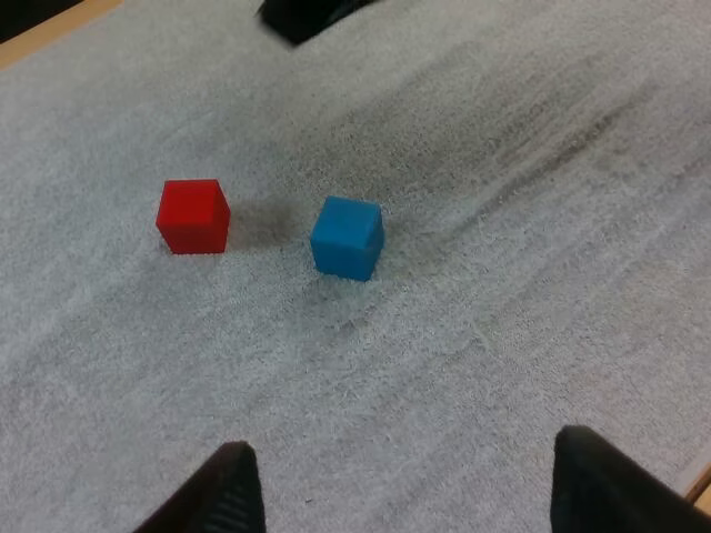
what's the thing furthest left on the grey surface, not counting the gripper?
It's a small red cube.
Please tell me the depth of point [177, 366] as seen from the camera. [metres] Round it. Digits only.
0.45
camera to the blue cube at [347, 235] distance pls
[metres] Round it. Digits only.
0.44
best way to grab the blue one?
Pinch it across two opposite side faces.
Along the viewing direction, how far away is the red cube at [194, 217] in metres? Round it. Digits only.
0.47
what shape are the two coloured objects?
They're both cubes.
